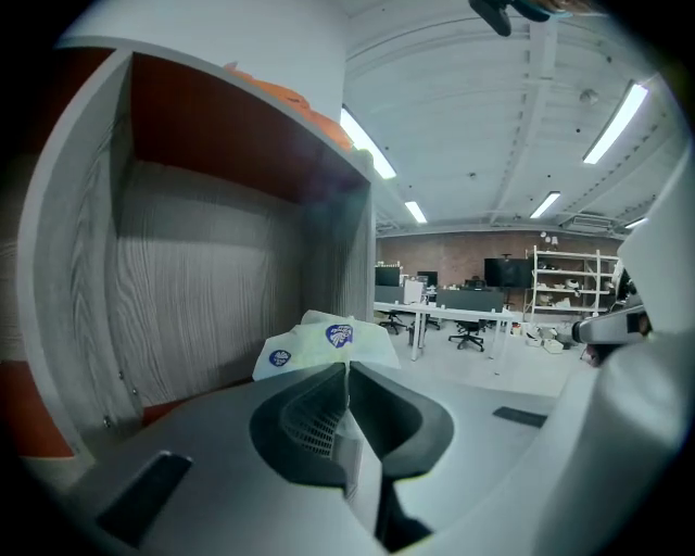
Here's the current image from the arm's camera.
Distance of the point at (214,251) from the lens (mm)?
160 mm
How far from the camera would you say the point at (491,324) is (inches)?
132.6 in
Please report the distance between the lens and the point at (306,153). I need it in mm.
136 mm
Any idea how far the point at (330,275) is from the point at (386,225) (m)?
5.083 m
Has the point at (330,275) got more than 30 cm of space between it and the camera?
Nope
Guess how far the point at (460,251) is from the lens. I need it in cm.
442.0 cm
